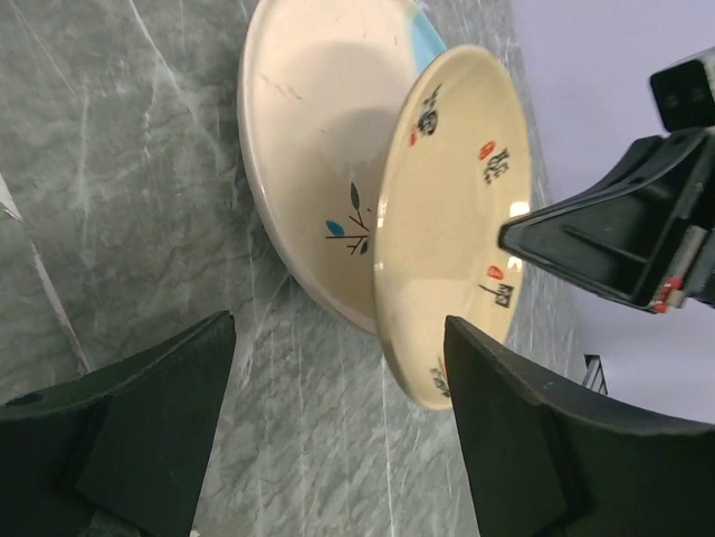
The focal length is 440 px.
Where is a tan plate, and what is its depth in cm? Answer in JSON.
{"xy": [458, 170], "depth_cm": 21.1}
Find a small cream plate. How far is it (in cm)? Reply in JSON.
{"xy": [331, 67], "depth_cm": 21.5}
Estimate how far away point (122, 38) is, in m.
0.187
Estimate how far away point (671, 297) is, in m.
0.227
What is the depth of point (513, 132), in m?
0.219
